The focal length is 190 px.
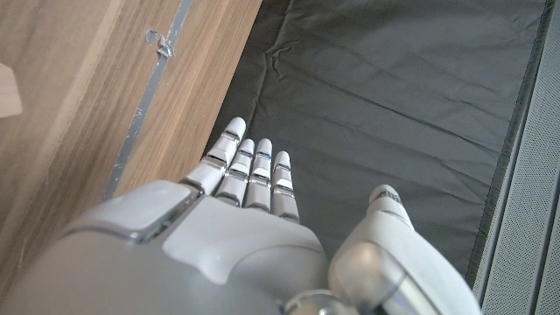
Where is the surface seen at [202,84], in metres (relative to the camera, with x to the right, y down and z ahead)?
(-0.156, -0.143, 0.375)

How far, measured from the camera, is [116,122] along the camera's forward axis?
0.702ft

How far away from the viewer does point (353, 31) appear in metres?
0.565

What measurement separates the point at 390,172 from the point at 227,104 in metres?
0.498

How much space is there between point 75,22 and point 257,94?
1.319ft

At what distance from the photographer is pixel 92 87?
0.176 metres

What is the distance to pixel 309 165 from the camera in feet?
1.788

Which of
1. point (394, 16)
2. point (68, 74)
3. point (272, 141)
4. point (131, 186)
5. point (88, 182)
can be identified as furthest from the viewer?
point (394, 16)

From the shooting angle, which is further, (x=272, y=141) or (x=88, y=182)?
(x=272, y=141)

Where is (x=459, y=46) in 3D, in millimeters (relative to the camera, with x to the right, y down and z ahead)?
(542, -334, 597)

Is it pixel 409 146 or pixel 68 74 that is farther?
pixel 409 146

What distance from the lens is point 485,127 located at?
60.2 centimetres

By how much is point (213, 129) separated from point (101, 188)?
1.042ft

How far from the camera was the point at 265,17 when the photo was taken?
0.538 metres

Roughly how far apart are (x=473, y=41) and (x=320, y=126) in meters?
0.548

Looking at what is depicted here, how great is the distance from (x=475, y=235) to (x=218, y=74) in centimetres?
84.6

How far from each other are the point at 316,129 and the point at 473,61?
0.538 metres

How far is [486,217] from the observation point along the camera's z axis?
59.7cm

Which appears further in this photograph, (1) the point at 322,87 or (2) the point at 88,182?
(1) the point at 322,87

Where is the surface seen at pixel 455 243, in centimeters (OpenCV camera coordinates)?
(52.2, 22.2, 59.0)

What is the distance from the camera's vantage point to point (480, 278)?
25.85 inches

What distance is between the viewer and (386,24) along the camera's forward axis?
1.886ft

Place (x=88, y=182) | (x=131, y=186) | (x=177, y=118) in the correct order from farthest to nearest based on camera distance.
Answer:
(x=177, y=118), (x=131, y=186), (x=88, y=182)
